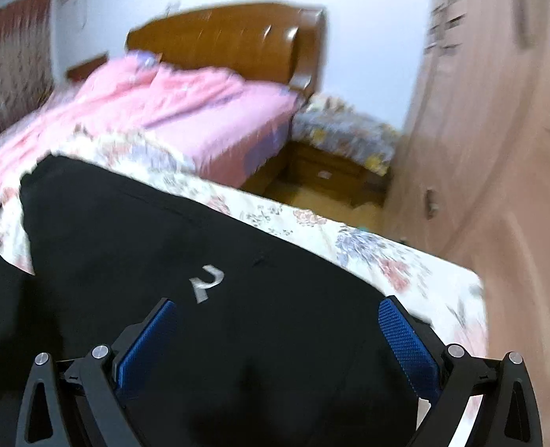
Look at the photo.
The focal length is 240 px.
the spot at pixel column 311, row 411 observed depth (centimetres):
15
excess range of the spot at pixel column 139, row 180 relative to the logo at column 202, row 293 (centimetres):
13
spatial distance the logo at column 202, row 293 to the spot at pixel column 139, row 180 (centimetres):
25
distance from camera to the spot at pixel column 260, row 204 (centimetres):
32
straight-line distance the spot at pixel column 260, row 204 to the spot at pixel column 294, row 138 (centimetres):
107
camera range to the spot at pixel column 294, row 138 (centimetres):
128
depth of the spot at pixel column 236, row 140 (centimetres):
85
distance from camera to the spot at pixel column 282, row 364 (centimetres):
18
